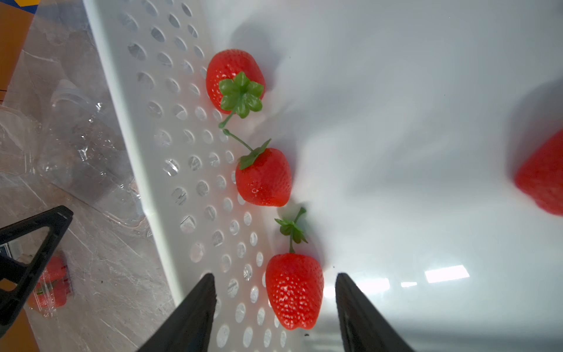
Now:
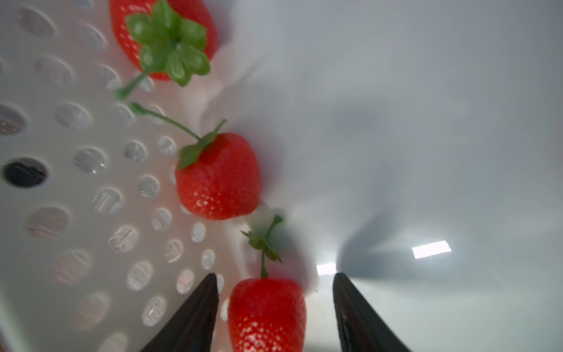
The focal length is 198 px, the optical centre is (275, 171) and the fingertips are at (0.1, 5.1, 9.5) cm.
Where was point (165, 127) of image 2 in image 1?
[227, 144]
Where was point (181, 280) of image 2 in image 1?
[239, 248]
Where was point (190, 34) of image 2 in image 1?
[253, 88]
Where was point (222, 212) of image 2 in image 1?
[266, 200]
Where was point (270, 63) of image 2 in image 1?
[301, 100]
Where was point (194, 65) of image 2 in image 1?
[252, 106]
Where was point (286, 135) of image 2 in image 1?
[310, 149]
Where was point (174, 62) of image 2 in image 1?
[240, 104]
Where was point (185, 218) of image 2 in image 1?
[239, 205]
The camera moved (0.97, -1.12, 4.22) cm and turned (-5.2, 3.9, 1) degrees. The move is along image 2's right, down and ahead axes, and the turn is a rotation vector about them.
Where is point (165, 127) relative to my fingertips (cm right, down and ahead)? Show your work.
In image 1: (227, 144)
Lens distortion: small
Corrected for the turn = (227, 144) rotated by (5.2, -3.9, -1) degrees = (211, 126)
Shift in x = 211 - 165 = 46 px
Pixels from centre = 211 - 275 = -64 px
Depth = (focal length * move right - pixels from centre * move ahead) / shift = (198 * 0.97 - (-64) * 4.22) / 46 = (192.06 - (-270.08)) / 46 = 462.14 / 46 = 10.0 cm
Right of the camera = (x - centre x) * depth / focal length = (165 - 275) * 10.0 / 198 = -5.6 cm
Down from the camera = (y - centre y) * depth / focal length = (127 - 171) * 10.0 / 198 = -2.2 cm
From the fingertips = (right, down, depth) - fingertips = (-5.6, -2.2, 10.0) - (0.1, 5.1, 9.5) = (-5.7, -7.3, 0.5) cm
Between the fingers? no
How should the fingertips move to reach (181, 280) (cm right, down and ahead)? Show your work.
In image 1: (239, 248)
Lens distortion: small
Corrected for the turn = (239, 248) rotated by (5.2, -3.9, -1) degrees = (227, 230)
Shift in y = 230 - 280 = -50 px
Pixels from centre = 230 - 171 = 59 px
Depth = (focal length * move down - pixels from centre * move ahead) / shift = (198 * (-1.12) - 59 * 4.22) / (-50) = (-221.76 - 248.98) / (-50) = -470.74 / (-50) = 9.4 cm
Right of the camera: about -4.5 cm
Down from the camera: about 4.8 cm
From the fingertips = (right, down, depth) - fingertips = (-4.5, 4.8, 9.4) - (0.1, 5.1, 9.5) = (-4.6, -0.3, -0.1) cm
Between the fingers? maybe
